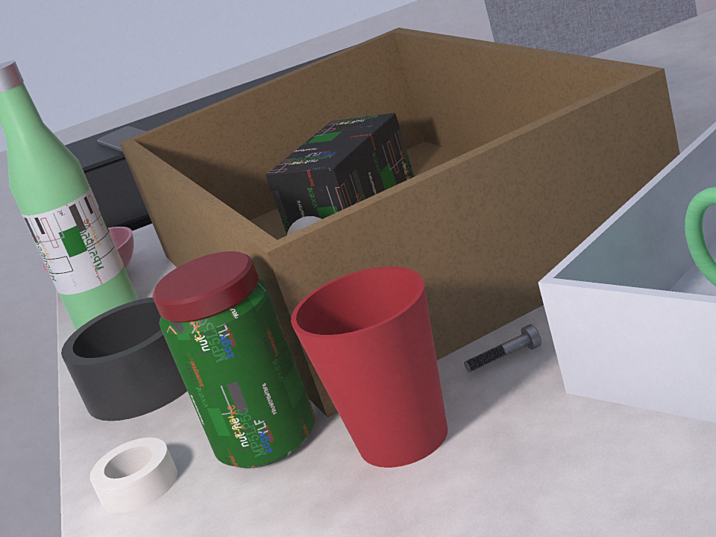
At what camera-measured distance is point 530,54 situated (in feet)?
2.762

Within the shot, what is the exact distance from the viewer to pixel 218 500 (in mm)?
635

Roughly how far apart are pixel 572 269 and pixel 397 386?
122 millimetres

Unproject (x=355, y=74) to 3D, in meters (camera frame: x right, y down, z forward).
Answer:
(-0.003, -0.190, 1.049)

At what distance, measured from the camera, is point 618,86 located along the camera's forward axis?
713mm

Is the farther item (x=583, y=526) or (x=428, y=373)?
(x=428, y=373)

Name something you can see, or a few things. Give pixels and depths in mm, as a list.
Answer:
- box (340, 168): 909 mm

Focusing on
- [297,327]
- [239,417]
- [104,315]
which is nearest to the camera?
[297,327]

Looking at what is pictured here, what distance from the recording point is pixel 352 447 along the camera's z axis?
64.3cm

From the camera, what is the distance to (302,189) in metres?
0.927

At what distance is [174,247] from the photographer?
0.955 metres

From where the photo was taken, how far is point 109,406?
2.485ft

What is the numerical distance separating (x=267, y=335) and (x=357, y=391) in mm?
73

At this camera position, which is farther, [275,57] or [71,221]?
[275,57]

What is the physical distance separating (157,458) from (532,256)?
276 millimetres

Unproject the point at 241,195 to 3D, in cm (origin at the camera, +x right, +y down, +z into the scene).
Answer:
(-11.3, -7.1, 103.3)

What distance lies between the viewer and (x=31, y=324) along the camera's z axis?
3.003 metres

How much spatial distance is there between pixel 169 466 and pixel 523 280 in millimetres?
261
